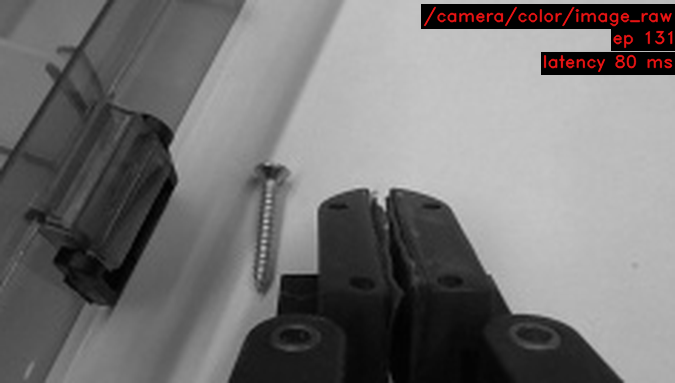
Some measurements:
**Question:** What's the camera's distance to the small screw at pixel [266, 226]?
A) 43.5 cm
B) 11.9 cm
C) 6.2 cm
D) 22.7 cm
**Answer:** B) 11.9 cm

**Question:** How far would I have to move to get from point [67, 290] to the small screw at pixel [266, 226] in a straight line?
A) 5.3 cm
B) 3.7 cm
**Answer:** B) 3.7 cm

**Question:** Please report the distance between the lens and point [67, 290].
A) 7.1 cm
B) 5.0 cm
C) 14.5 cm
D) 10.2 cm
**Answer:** D) 10.2 cm

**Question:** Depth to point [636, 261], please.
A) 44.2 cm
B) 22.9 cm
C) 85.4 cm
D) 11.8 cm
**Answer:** D) 11.8 cm

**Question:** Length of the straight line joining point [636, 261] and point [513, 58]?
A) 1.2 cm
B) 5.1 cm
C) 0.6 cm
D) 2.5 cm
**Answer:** B) 5.1 cm

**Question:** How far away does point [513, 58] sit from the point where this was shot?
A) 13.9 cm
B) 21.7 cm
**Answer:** A) 13.9 cm

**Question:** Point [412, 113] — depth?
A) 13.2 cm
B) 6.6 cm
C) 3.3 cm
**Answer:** A) 13.2 cm

